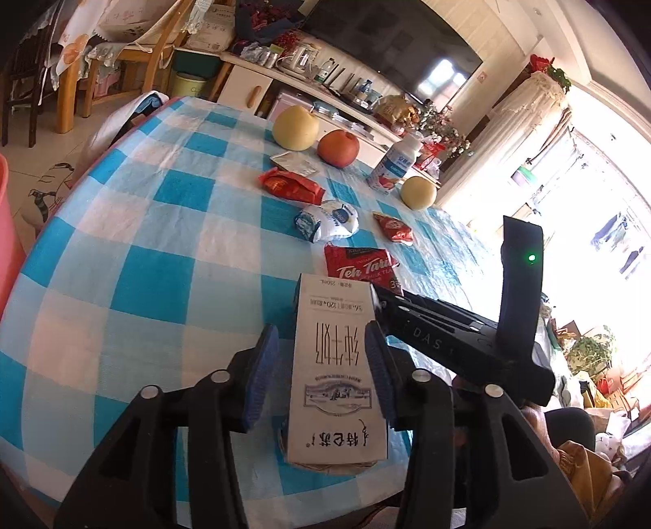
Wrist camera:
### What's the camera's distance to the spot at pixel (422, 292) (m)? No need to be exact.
0.33 m.

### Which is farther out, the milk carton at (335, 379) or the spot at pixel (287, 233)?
The spot at pixel (287, 233).

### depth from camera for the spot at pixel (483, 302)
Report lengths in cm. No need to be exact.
45 cm.

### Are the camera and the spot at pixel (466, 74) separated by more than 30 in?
Yes.

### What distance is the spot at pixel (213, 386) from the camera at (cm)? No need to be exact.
7 cm.

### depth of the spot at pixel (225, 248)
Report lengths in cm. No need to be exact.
20 cm.

